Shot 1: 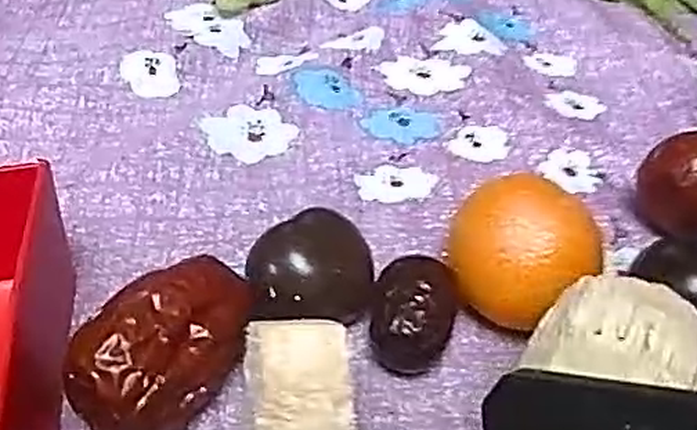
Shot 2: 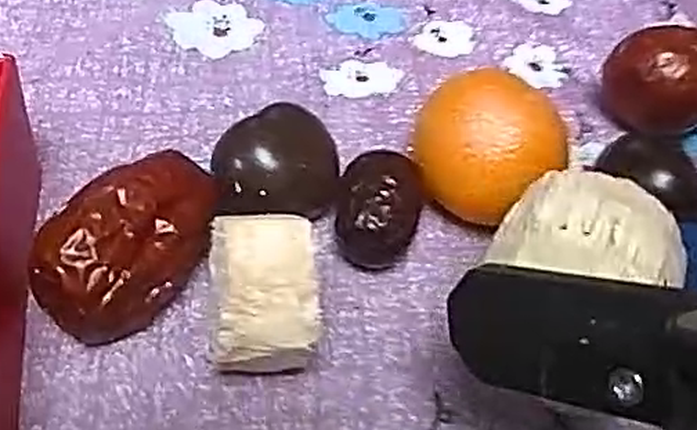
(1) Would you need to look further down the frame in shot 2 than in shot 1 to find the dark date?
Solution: no
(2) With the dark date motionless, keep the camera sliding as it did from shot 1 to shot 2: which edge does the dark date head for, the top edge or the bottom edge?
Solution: the top edge
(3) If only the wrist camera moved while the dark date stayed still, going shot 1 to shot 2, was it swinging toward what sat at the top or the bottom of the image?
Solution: the bottom
